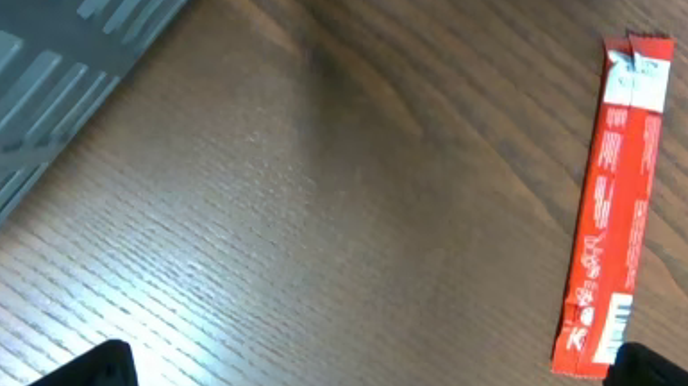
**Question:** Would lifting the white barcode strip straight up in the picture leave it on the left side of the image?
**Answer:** No.

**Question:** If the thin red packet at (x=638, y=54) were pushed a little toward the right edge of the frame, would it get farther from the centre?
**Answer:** Yes.

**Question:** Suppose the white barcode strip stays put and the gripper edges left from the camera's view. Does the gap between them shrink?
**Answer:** No.

